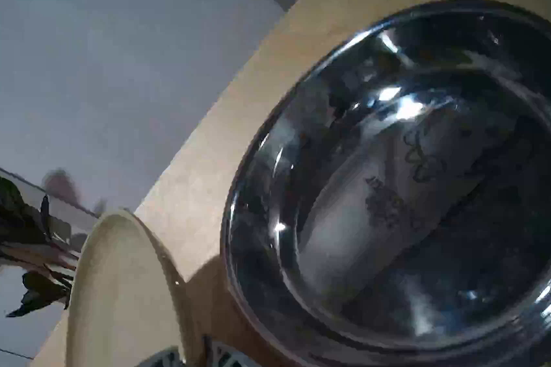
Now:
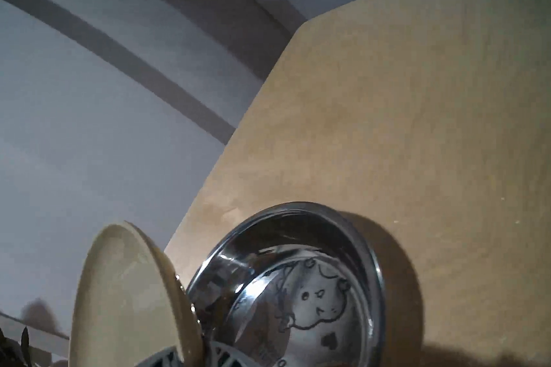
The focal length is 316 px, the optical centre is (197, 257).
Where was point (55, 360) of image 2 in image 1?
[74, 232]
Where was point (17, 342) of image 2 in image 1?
[37, 209]
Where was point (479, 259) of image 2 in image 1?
out of view
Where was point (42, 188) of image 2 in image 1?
[71, 44]
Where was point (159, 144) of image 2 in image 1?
[211, 3]
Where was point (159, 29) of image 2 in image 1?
out of view
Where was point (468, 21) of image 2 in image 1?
out of view
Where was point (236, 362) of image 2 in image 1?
on the gripper
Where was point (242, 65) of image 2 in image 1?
out of view
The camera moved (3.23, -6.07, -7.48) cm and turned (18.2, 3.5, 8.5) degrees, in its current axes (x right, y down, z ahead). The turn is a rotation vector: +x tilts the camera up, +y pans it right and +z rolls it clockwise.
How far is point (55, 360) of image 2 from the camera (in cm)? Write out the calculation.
In image 1: (74, 232)
Lens distortion: small
Without the rotation = (74, 232) rotated by (-18.2, -3.5, -8.5) degrees = (51, 356)
Parallax in x = 51 - 55 = -4 px, too small to triangulate
Depth by eye ~ 150.9 cm
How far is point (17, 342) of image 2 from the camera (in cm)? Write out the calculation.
In image 1: (37, 209)
Lens distortion: too large to triangulate
Depth by eye ~ 144.9 cm
